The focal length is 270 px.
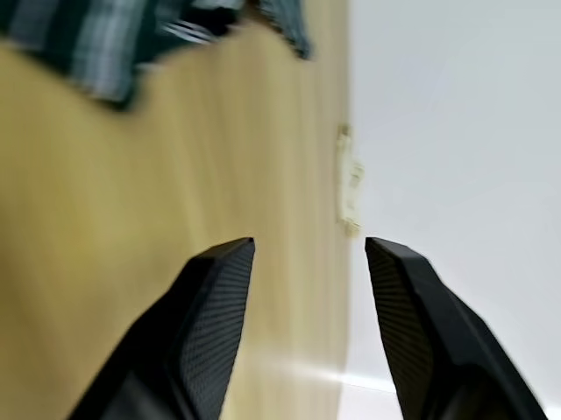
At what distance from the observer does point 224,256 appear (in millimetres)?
77

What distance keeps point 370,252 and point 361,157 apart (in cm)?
59.9

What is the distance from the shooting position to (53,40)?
91 mm

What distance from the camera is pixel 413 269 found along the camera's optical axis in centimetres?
7.0

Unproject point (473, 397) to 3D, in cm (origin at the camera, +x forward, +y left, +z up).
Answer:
(5.2, -3.8, -3.4)

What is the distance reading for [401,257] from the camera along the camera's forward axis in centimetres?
7.3

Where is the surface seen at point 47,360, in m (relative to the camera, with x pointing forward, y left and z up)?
(0.102, 0.092, -0.053)

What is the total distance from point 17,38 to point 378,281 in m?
0.14

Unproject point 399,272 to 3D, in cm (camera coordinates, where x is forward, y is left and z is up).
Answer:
(7.0, -3.0, -1.3)

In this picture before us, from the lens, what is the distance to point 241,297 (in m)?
0.09

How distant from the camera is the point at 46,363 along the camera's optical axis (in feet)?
0.33

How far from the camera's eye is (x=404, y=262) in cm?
7.2

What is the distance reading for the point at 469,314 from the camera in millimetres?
60

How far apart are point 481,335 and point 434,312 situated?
1.0 centimetres

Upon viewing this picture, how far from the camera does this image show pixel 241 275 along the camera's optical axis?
0.293 ft
